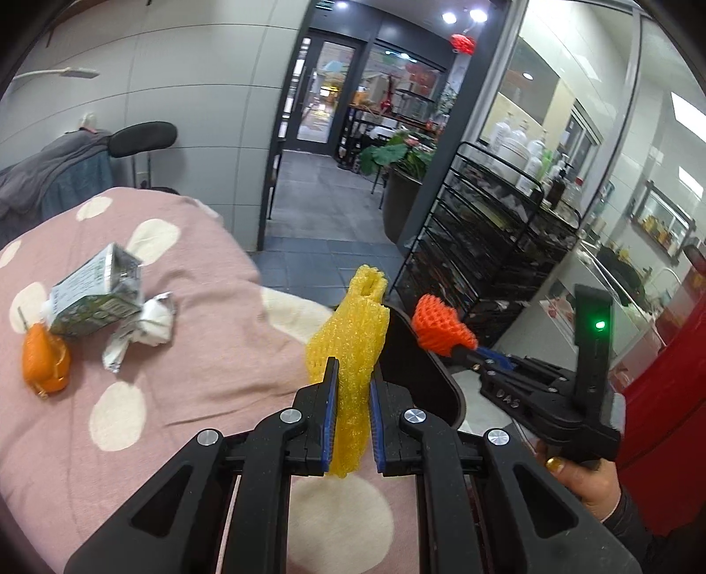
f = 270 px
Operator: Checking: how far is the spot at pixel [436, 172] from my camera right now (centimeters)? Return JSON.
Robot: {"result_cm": 141.6}
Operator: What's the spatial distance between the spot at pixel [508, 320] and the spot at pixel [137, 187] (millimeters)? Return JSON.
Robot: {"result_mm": 1749}
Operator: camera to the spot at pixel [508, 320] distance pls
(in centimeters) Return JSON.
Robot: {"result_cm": 103.9}
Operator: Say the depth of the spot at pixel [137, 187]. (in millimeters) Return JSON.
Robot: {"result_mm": 841}
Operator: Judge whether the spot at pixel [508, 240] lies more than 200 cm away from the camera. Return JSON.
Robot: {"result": false}
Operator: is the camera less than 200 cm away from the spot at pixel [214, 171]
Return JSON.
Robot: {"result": true}
